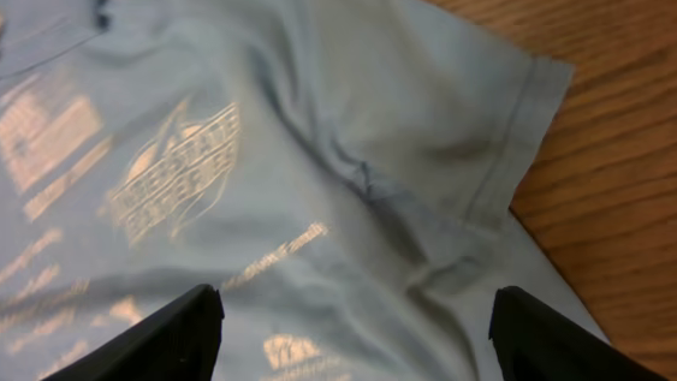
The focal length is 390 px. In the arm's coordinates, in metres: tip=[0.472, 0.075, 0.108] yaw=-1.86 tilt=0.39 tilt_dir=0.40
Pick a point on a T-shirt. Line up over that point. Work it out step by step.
T-shirt: pixel (265, 142)
Where the gripper would land: (411, 204)
Offset right in the image ≈ -0.082 m
Offset up in the image ≈ 0.031 m
Image right, in the arm's axes = (cos(yaw), sin(yaw)) = (cos(-1.86), sin(-1.86)) = (-0.285, -0.958)
Image up, in the arm's axes = (-sin(yaw), cos(yaw)) = (0.958, -0.285)
Move = offset right × image right + offset up × image up = -0.082 × (-0.285, -0.958) + 0.031 × (0.958, -0.285) = (0.053, 0.070) m
Target = tip + move = (0.472, 0.075) + (0.053, 0.070) = (0.525, 0.145) m
Distance to move = √(0.053² + 0.070²) = 0.088 m
Lined up to begin with (within 0.02 m)? 0.088 ≥ 0.02, so no
